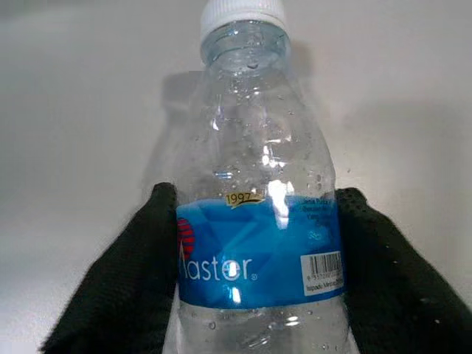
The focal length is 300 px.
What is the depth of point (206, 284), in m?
0.071
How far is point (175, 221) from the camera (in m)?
0.082
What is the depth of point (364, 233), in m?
0.071
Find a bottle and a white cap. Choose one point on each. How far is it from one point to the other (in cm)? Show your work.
Bottle: at (261, 272), depth ~ 6.9 cm
White cap: at (220, 12), depth ~ 8.4 cm
Gap in the image plane ~ 6.9 cm
Depth gap = 8.4 - 6.9 = 1.5 cm
Total distance = sqrt(gap in the image plane**2 + depth gap**2) = sqrt(6.9**2 + 1.5**2) = 7.1 cm
